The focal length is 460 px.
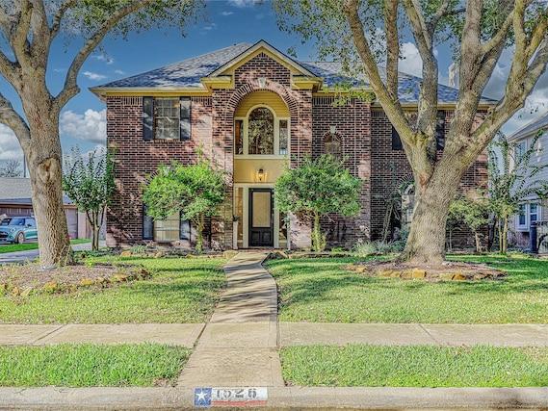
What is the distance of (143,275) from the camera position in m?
9.42

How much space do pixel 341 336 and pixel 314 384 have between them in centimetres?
158

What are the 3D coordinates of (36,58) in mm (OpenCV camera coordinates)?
(-4753, -2945, 9174)

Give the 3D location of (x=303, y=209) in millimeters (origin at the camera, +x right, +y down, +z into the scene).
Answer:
(988, 127, 15120)

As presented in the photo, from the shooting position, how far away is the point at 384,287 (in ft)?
27.0

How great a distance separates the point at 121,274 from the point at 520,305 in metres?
7.04

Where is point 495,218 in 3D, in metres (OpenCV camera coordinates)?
(7.66, 0.47, 15.79)

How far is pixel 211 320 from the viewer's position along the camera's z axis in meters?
6.25

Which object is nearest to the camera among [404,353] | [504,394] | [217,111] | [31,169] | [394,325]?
[504,394]

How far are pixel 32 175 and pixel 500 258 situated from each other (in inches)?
497

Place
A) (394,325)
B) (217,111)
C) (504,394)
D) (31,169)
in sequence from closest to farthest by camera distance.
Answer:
(504,394) < (394,325) < (31,169) < (217,111)

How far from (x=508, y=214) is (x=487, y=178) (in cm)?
231

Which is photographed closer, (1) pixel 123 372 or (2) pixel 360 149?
(1) pixel 123 372

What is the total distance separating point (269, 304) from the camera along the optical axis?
7110 millimetres

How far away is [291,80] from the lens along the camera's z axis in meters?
15.8

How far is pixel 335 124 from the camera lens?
54.6ft

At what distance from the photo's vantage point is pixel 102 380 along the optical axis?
3881mm

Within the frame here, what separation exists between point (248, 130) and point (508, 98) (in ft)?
32.5

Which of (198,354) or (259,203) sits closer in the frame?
(198,354)

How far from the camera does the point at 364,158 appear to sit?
1650 cm

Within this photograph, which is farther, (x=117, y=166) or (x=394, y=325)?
(x=117, y=166)

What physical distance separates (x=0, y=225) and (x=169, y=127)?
15.0 meters

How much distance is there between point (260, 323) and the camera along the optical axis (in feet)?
19.7
